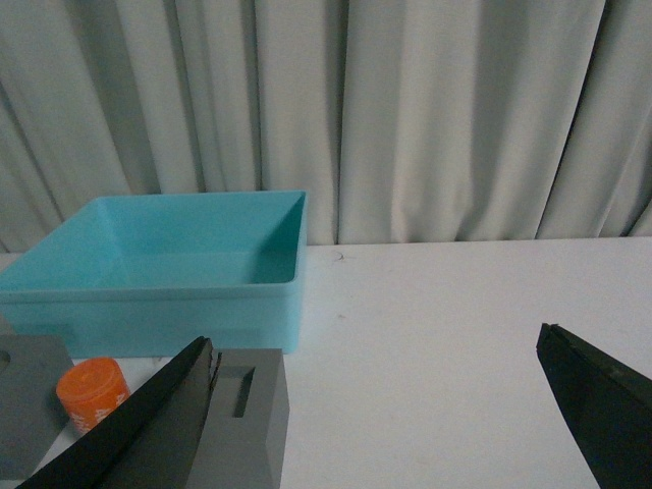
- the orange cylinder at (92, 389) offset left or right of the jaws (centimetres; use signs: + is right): -19.2
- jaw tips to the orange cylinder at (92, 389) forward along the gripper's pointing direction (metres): 0.141
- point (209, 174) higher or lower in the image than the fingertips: higher
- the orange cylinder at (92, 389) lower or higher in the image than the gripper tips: lower
